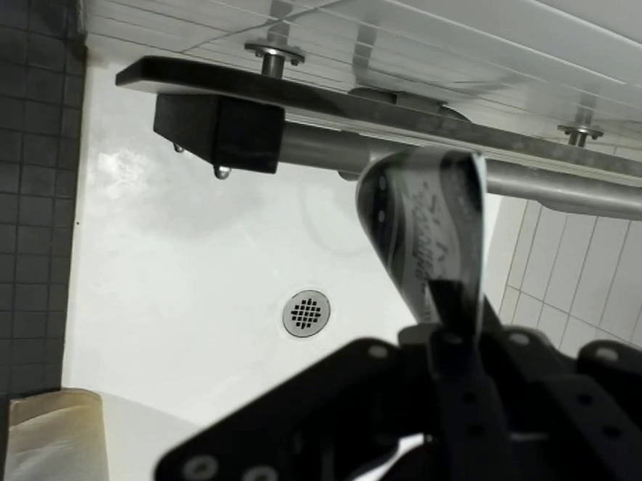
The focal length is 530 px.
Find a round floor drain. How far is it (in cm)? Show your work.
Location: (306, 311)
Edges: (282, 313), (329, 313)
Size in pixels = 329 - 282 = 47 px
Real size: about 11.5 cm
Depth = focal length * real size / size in pixels = 530 * 11.5 / 47 = 129.7 cm
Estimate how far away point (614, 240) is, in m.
1.087
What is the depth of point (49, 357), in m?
1.002
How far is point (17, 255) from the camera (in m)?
0.936
